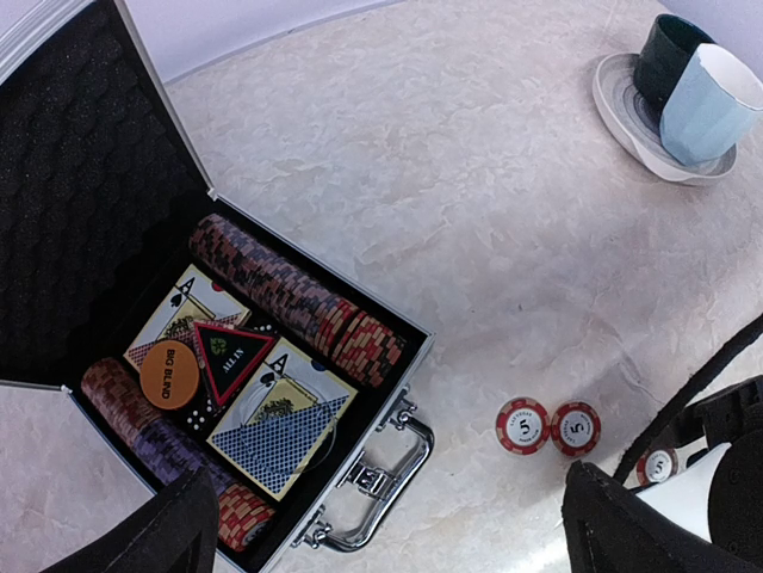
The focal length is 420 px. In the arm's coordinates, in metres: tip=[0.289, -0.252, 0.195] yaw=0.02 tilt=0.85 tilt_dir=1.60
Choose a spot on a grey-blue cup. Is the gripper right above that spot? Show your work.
Grey-blue cup: at (713, 106)
Going straight down, the gripper lands at: (392, 468)
Gap right in the picture ≈ 0.284 m
Gap up in the picture ≈ 0.245 m
Picture right, in the arm's axes = (cos(yaw), sin(yaw)) = (cos(0.02), sin(0.02)) = (1.000, 0.020)
Picture up, in the arm's axes = (-sin(yaw), cos(yaw)) = (-0.020, 1.000)
Move = gap right × picture right + gap up × picture up = 0.284 × (1.000, 0.020) + 0.245 × (-0.020, 1.000) = (0.279, 0.251) m
New position = tip + move = (0.289, -0.252) + (0.279, 0.251) = (0.568, -0.001) m
Distance to move = √(0.279² + 0.251²) = 0.375 m
Lined up (within 0.02 m)? 0.375 ≥ 0.02, so no
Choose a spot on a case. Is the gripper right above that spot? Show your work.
Case: at (107, 191)
Going straight down, the gripper lands at: (392, 468)
Gap right in the picture ≈ -0.169 m
Gap up in the picture ≈ 0.151 m
Picture right, in the arm's axes = (cos(yaw), sin(yaw)) = (cos(0.02), sin(0.02)) = (1.000, 0.020)
Picture up, in the arm's axes = (-sin(yaw), cos(yaw)) = (-0.020, 1.000)
Move = gap right × picture right + gap up × picture up = -0.169 × (1.000, 0.020) + 0.151 × (-0.020, 1.000) = (-0.172, 0.148) m
New position = tip + move = (0.289, -0.252) + (-0.172, 0.148) = (0.117, -0.104) m
Distance to move = √((-0.172)² + 0.148²) = 0.227 m
Lined up (within 0.02 m)? 0.227 ≥ 0.02, so no
